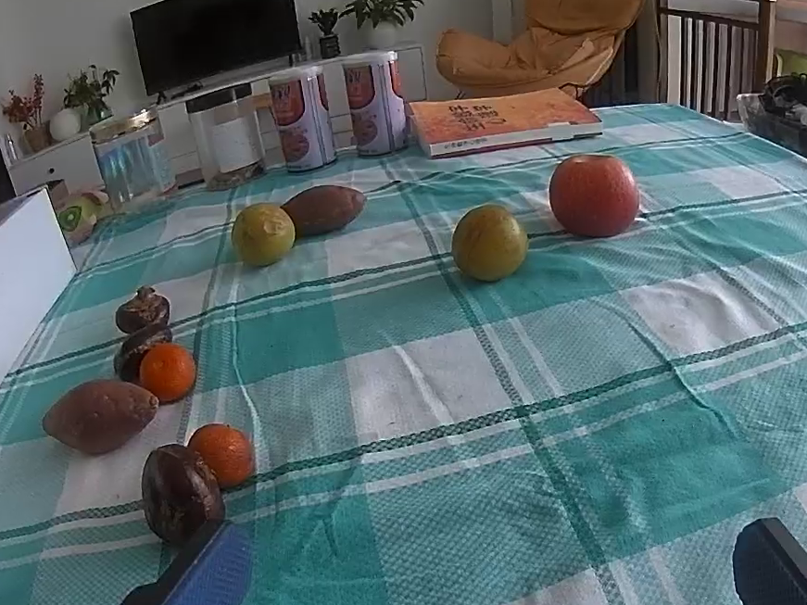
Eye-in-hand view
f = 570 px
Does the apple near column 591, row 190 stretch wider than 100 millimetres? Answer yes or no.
No
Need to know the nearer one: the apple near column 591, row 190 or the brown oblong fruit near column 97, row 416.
The brown oblong fruit
